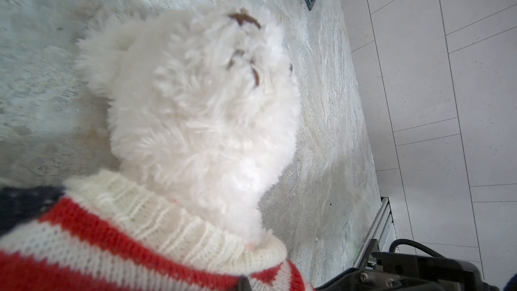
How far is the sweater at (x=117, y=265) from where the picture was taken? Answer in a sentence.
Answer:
It's about 6.5 cm away.
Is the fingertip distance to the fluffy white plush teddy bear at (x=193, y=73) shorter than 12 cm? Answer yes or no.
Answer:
Yes
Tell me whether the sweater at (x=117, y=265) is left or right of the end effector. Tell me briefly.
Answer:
Left!
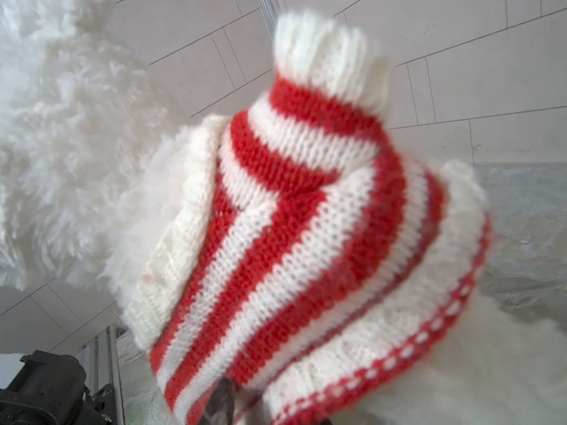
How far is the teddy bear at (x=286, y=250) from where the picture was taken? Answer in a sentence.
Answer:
It's about 6.8 cm away.
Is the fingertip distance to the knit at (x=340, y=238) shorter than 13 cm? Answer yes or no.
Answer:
Yes
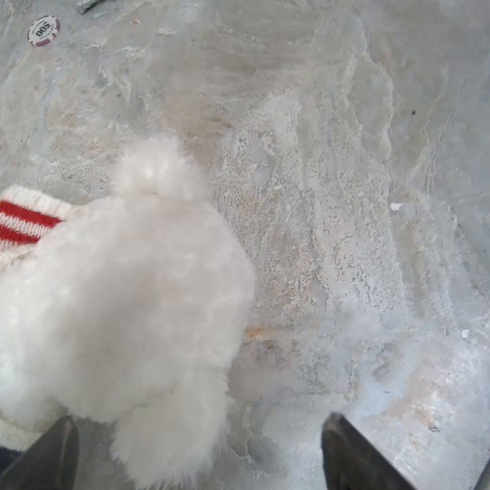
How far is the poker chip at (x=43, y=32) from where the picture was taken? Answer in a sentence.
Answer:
It's about 37.2 cm away.
